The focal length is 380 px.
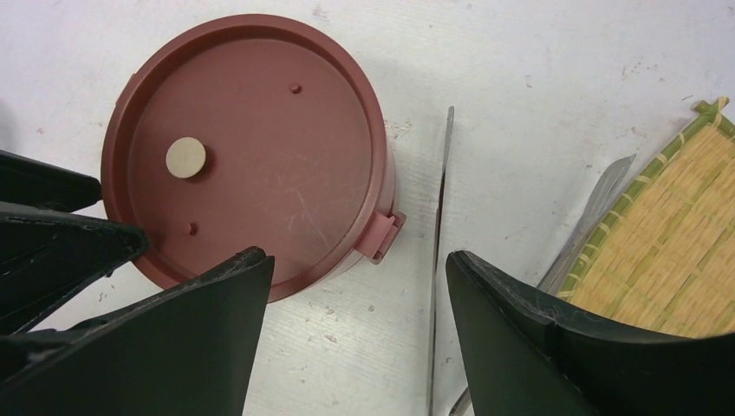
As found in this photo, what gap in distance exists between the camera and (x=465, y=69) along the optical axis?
339 mm

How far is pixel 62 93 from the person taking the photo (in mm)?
398

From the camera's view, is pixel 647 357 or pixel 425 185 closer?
pixel 647 357

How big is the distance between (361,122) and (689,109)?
0.302 meters

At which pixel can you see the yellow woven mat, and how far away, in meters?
(667, 251), 0.296 meters

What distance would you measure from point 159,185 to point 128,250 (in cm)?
3.7

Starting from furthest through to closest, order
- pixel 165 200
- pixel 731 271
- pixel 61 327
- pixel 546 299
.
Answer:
pixel 61 327
pixel 731 271
pixel 165 200
pixel 546 299

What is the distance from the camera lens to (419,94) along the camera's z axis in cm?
34.3

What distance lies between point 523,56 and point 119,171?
32.4cm

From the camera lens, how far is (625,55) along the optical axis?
0.320 m

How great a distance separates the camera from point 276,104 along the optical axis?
0.623 ft

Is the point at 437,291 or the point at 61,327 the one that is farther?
the point at 61,327

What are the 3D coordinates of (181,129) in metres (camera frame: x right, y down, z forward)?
(-0.095, -0.041, 0.195)

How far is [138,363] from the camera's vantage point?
0.205 ft

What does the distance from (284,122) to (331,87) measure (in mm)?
29

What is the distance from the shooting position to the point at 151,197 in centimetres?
19.2

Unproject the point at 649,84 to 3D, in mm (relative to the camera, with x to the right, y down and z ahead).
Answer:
(242, -104, 316)

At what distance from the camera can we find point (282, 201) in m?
0.184
